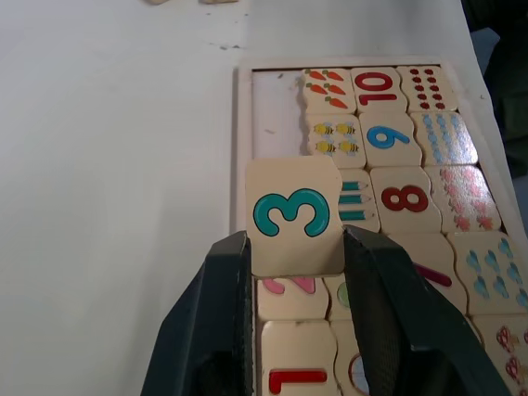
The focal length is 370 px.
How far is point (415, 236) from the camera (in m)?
0.16
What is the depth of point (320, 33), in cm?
23.9
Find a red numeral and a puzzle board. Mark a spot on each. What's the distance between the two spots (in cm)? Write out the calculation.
Red numeral: at (417, 207), depth ≈ 16.6 cm
Puzzle board: at (435, 190), depth ≈ 17.1 cm
Offset in the image plane ≈ 1.3 cm
Depth offset = 17.1 − 16.6 = 0.5 cm
Straight-line distance = √(offset in the image plane² + depth offset²) = √(1.3² + 0.5²) = 1.4 cm
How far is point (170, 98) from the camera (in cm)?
21.0
